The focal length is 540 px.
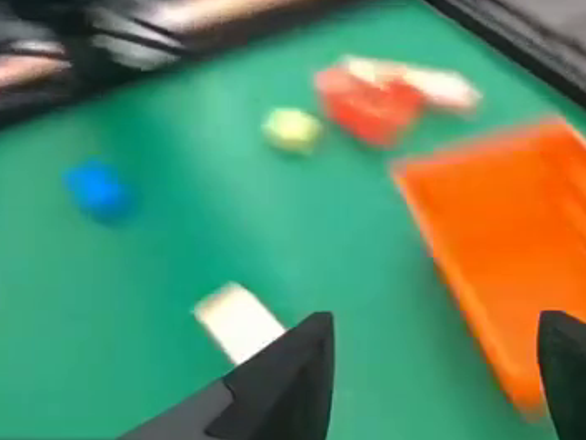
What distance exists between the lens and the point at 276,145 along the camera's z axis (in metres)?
0.45

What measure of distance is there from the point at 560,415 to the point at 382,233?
26.6cm

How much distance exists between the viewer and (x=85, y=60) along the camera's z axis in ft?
1.82

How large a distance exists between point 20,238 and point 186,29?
290 mm

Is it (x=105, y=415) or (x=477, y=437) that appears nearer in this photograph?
(x=477, y=437)

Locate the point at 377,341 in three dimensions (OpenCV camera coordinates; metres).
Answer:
(0.047, 0.067, 0.292)

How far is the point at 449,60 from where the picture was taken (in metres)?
0.49

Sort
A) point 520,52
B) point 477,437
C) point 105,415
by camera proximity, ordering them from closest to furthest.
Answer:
point 477,437
point 105,415
point 520,52

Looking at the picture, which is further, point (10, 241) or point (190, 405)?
point (10, 241)

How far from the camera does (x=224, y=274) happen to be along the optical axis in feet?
1.17

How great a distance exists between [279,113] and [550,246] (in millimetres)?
246

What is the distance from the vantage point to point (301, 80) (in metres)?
0.51

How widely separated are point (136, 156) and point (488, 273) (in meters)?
0.31

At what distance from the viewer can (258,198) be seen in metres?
0.40

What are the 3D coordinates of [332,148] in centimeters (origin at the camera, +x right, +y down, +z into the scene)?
(3.3, -5.6, 42.7)

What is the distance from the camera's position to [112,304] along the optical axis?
1.177 ft

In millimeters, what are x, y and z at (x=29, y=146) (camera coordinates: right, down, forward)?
(-229, -64, 520)

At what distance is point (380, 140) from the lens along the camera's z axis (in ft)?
1.38

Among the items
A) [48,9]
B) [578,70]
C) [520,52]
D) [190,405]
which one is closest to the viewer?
[190,405]

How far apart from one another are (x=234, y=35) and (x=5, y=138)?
0.23 m

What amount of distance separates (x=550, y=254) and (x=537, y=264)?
1.2cm

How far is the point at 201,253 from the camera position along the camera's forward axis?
375 mm

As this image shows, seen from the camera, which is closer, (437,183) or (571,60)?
(437,183)
